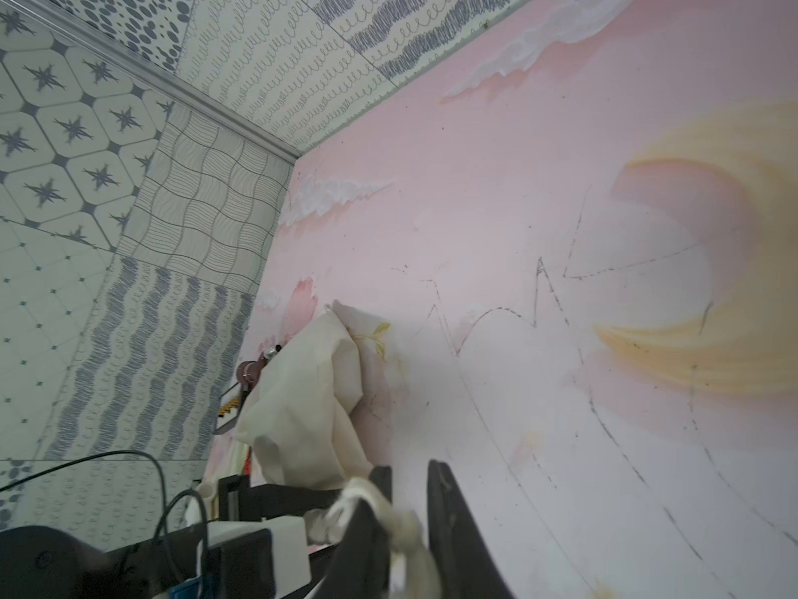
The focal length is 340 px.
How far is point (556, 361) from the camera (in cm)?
22.9
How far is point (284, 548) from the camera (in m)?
0.182
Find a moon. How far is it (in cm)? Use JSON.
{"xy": [794, 331], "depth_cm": 15.3}
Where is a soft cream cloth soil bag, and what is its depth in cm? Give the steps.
Position in the image: (296, 429)
Edges: (244, 408), (361, 395)
Size in the image = sqrt((361 - 244)**2 + (408 - 395)**2) = 118 px
Actual size ~ 11.6 cm
Depth = focal length * actual size / size in the image = 340 * 11.6 / 118 = 33.4 cm
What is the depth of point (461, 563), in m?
0.062
